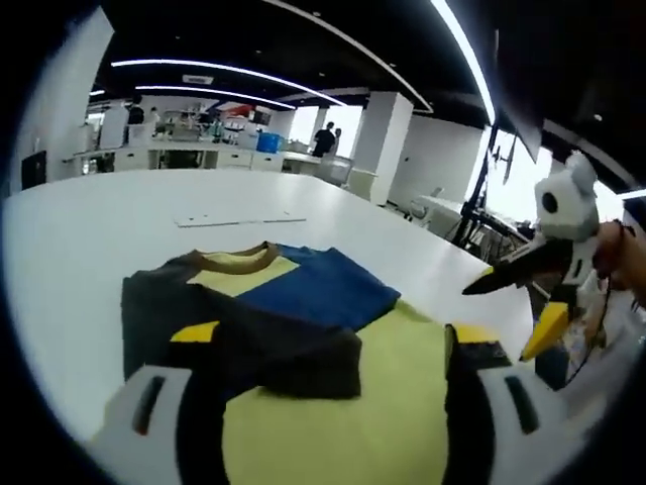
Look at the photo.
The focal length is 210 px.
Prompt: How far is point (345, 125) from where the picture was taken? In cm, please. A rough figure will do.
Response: 553

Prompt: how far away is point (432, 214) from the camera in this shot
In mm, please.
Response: 2356

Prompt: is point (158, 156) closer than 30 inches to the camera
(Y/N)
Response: N

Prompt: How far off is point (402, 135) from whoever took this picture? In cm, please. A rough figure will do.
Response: 428

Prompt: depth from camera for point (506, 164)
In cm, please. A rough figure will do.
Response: 126

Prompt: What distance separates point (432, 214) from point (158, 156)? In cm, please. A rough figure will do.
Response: 356

